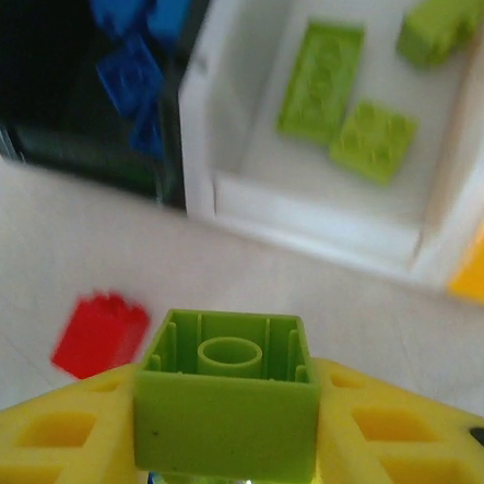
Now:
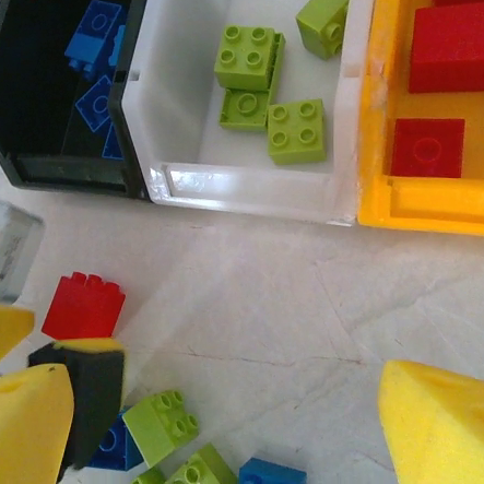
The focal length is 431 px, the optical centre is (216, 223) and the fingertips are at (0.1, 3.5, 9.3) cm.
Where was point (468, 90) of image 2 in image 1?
out of view
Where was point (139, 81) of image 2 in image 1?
[207, 74]
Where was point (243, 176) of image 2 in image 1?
[313, 208]
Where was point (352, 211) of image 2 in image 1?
[446, 277]
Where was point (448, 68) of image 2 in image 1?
out of view
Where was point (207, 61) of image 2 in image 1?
[266, 44]
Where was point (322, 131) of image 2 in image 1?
[403, 155]
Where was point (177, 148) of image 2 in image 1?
[226, 151]
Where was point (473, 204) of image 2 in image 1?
out of view
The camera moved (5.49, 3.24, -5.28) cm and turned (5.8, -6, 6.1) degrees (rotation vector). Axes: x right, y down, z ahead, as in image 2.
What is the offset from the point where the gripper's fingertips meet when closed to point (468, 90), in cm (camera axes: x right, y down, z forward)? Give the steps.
In image 1: out of view, so can't triangulate
Depth ≈ 22.9 cm
Right of the camera ≈ 13.5 cm
Down from the camera ≈ -7.2 cm
From the fingertips = (right, down, depth) - fingertips = (13.5, -7.2, 22.9) - (0.1, 3.5, 9.3) = (13.4, -10.7, 13.6) cm
Would closing now pinch that exact spot? no
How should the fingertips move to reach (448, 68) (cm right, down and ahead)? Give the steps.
In image 1: out of view, so can't triangulate
Depth ≈ 21.6 cm
Right of the camera ≈ 11.8 cm
Down from the camera ≈ -7.9 cm
From the fingertips = (right, down, depth) - fingertips = (11.8, -7.9, 21.6) - (0.1, 3.5, 9.3) = (11.7, -11.4, 12.3) cm
Would closing now pinch that exact spot? no
